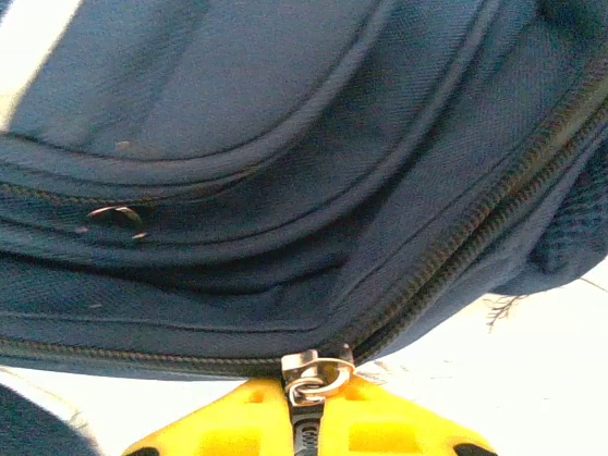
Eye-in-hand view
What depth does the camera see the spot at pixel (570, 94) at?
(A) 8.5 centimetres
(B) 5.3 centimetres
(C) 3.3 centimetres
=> A
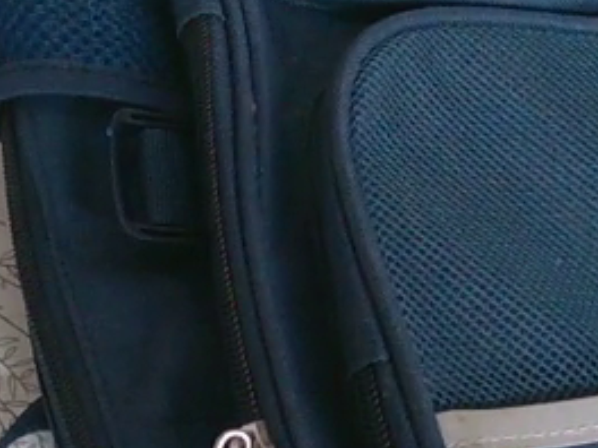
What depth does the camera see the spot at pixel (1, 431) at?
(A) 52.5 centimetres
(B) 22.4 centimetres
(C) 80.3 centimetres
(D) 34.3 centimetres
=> B
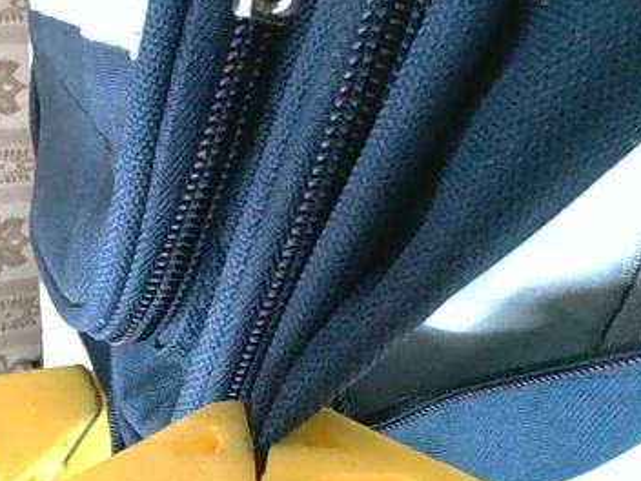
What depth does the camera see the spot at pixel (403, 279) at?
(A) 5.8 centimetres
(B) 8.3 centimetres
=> B
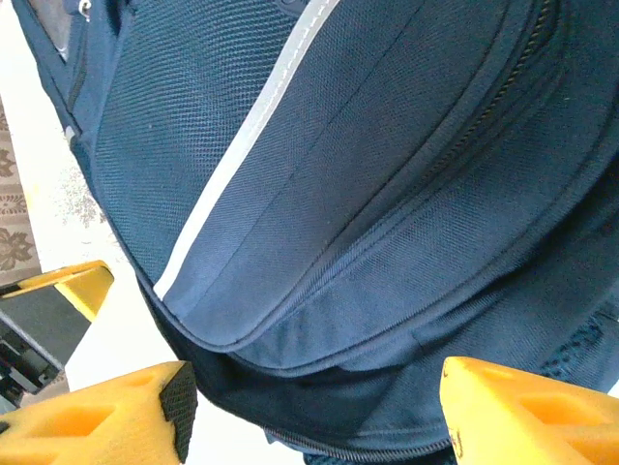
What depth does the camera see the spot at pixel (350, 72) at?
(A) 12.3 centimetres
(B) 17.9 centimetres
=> A
